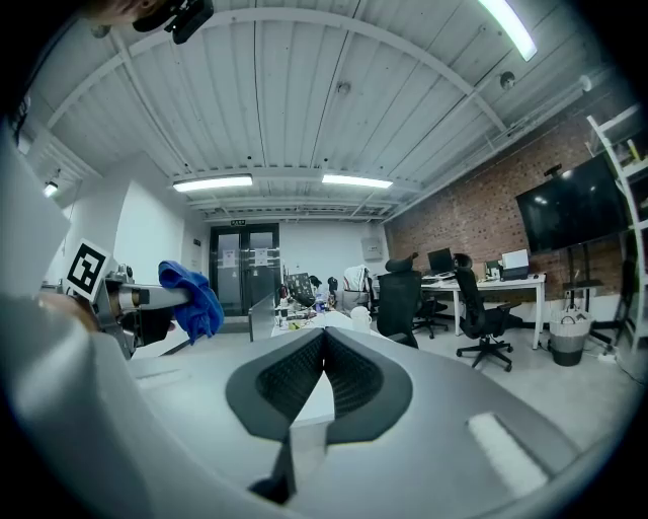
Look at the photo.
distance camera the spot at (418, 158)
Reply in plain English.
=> The spot at (418, 158) has a depth from the camera of 2.18 m.
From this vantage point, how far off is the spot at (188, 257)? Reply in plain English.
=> The image puts the spot at (188, 257) at a depth of 2.61 m.
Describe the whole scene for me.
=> It's a wide fisheye view of an office or lab with a white ribbed ceiling, strip lights and a brick wall on the right. Desks, black office chairs and a large dark screen fill the right side, with dark double doors at the back. A gripper with dark textured fingers is in the foreground, and something blue and crumpled hangs from a metallic arm-like part on the left.
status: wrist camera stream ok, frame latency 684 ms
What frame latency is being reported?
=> The reported frame latency is 684 ms.
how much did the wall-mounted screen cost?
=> I can't tell the screen's price from a photo.
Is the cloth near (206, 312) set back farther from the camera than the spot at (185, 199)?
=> no
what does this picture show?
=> A fisheye view from a gripper looking out over an office-like room with desks, chairs and a crumpled blue fabric item held up on the left.
